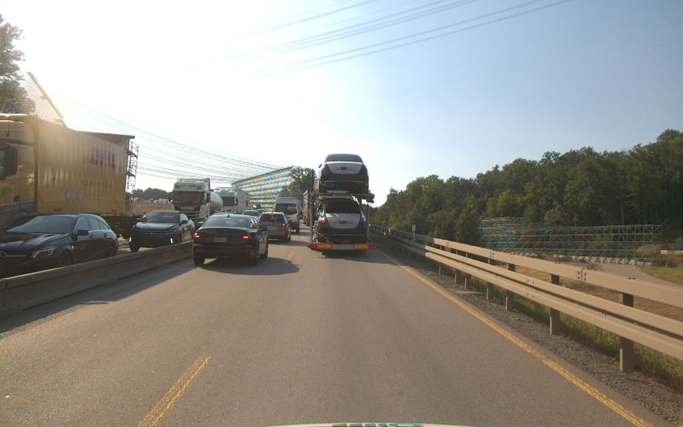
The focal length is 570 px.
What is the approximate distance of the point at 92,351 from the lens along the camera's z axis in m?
6.31

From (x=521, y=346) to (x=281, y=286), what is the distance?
617 centimetres

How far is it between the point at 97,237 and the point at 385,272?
731cm

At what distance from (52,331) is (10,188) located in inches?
367

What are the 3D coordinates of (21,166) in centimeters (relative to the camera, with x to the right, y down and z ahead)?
(-884, -113, 1560)

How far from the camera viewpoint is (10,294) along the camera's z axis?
8.38m

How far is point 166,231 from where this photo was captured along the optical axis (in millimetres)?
21343

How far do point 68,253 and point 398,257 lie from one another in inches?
481

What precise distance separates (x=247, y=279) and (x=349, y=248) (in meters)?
7.74

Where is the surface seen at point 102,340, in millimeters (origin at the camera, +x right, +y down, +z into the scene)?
(-2895, 1473, 6788)

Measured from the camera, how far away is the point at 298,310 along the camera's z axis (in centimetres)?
913

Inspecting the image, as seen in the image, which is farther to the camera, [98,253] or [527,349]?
[98,253]

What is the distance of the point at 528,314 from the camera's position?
32.3 feet

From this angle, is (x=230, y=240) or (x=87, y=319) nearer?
(x=87, y=319)

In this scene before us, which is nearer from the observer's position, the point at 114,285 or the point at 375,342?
the point at 375,342

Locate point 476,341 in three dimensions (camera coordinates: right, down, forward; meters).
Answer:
(1.60, 1.55, 7.11)

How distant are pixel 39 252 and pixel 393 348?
8.59 m

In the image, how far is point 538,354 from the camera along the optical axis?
21.0 feet

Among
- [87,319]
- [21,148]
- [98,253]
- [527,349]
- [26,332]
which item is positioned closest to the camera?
[527,349]

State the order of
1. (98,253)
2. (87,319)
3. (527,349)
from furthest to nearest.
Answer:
(98,253)
(87,319)
(527,349)

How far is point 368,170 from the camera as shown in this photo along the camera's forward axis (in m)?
25.3

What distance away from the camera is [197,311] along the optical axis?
9.10m

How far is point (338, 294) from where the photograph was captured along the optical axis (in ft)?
36.3
